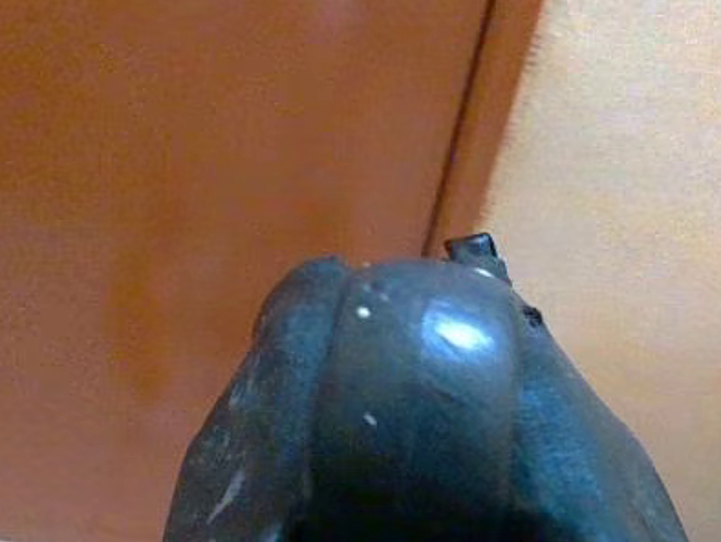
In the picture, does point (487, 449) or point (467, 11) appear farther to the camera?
point (467, 11)

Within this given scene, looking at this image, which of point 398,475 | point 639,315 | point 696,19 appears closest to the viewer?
point 398,475

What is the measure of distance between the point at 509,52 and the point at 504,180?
0.12 m

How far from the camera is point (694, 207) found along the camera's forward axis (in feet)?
2.15

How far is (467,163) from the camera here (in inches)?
25.15

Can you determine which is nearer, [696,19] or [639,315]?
[696,19]

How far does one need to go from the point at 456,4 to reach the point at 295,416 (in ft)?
1.82

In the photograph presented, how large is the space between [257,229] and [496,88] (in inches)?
9.91

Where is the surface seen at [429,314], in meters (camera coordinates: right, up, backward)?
(0.006, -0.003, -0.063)

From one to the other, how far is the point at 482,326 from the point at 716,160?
0.64 meters

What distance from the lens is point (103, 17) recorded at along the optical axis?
58.6cm

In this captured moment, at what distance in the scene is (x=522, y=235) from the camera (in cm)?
68.0

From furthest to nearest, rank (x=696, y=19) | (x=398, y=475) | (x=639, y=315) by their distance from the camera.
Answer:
(x=639, y=315) > (x=696, y=19) > (x=398, y=475)

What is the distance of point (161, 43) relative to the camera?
0.60 meters

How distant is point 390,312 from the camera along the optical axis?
0.209ft

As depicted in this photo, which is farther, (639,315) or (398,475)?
(639,315)

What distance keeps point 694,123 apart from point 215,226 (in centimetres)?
42.5

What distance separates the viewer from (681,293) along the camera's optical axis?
0.71m

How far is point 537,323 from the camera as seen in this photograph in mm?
78

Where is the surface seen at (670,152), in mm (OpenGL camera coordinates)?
(260, 100, -629)

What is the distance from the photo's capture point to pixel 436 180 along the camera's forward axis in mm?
654

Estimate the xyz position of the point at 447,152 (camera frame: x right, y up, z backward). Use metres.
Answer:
(0.074, 0.102, -0.638)

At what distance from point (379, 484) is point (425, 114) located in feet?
1.91
